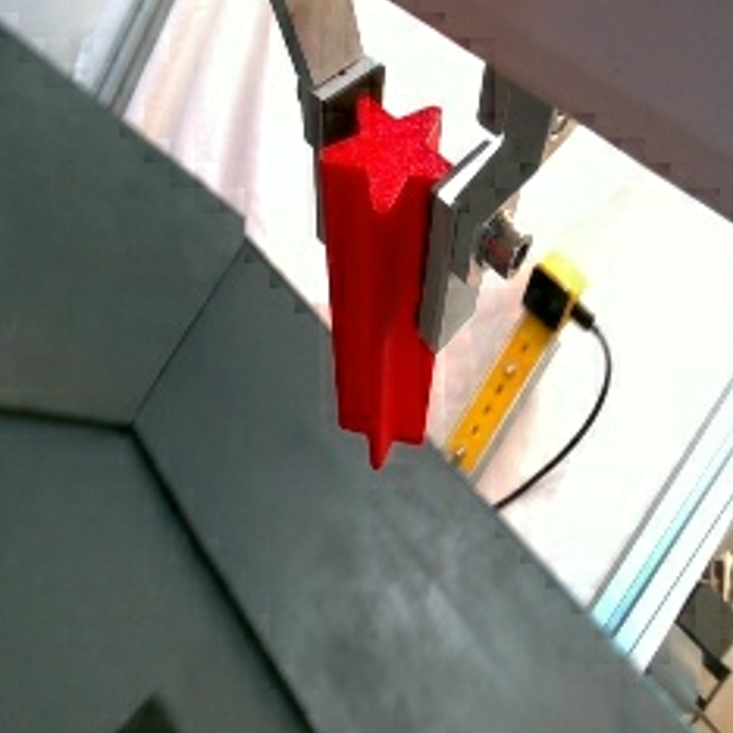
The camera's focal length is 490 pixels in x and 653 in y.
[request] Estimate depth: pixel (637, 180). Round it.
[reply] Approx. 20 in.
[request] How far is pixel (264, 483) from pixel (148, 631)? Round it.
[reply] Approx. 5 in.
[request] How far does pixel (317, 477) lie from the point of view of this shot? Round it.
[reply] Approx. 16 in.
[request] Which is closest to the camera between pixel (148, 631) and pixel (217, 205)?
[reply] Pixel (148, 631).
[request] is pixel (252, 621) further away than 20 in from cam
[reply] No.
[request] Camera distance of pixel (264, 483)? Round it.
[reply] Approx. 16 in.
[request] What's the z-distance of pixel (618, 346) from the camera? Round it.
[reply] Approx. 19 in.
